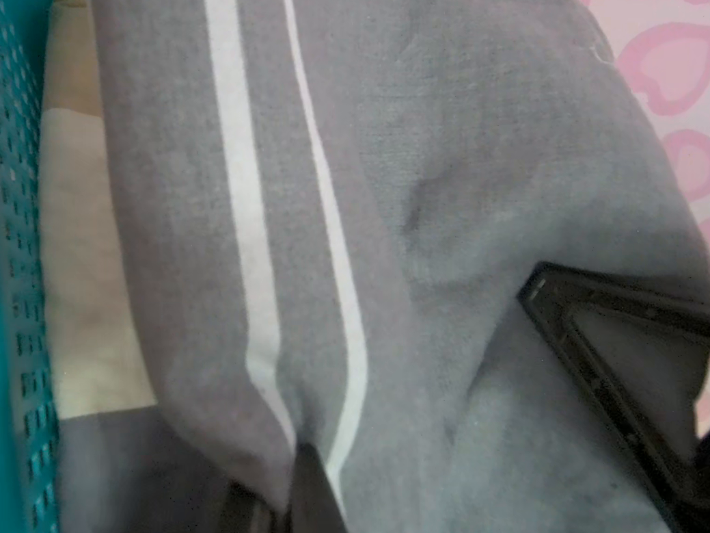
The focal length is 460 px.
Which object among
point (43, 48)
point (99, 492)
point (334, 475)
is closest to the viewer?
point (334, 475)

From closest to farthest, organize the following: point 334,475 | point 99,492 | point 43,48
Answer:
point 334,475
point 99,492
point 43,48

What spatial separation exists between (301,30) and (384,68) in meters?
0.040

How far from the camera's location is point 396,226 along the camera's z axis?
14.0 cm

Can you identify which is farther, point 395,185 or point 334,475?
point 395,185

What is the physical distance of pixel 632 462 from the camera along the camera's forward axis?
151 mm

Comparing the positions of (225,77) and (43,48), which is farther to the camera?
(43,48)

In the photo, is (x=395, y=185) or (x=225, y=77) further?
(x=395, y=185)

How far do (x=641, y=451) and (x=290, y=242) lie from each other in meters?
0.123

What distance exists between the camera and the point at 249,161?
80mm

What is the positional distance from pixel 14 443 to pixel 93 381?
1.84 inches

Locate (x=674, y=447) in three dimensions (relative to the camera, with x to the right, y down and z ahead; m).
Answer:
(0.085, 0.044, 0.147)

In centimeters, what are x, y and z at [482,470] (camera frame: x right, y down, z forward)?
(4.0, 6.1, 16.7)

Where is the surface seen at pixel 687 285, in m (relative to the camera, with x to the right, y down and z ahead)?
(0.099, 0.004, 0.159)

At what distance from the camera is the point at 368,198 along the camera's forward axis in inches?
4.59

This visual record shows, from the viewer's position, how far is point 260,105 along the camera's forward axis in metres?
0.081

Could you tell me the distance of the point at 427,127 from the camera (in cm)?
14.0

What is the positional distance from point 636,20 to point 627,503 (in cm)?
42.3

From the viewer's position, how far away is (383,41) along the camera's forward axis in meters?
0.129

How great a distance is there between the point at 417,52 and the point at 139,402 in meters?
0.137

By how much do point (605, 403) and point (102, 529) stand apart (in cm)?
15.3

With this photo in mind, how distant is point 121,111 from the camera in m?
0.070

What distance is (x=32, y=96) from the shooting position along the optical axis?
0.155 m
